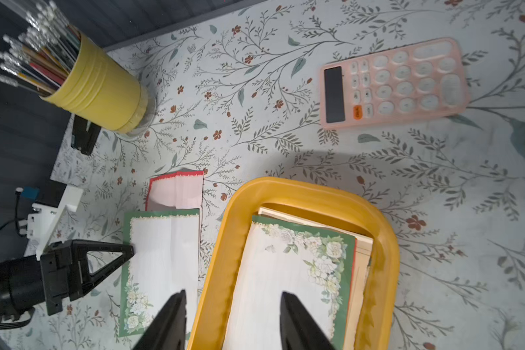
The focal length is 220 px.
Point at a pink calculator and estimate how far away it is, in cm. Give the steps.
Position in the image: (406, 84)
Opposite edges: (384, 51), (397, 122)
Size in pixels = √((397 − 384)² + (122 − 51)²) = 72 px
True size ≈ 8.9 cm
Depth = focal length × true size / size in pixels = 220 × 8.9 / 72 = 27.2 cm
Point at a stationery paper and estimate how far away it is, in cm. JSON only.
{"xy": [160, 271], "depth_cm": 35.3}
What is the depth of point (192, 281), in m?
0.33
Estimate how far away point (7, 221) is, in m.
0.54
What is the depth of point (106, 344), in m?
0.37
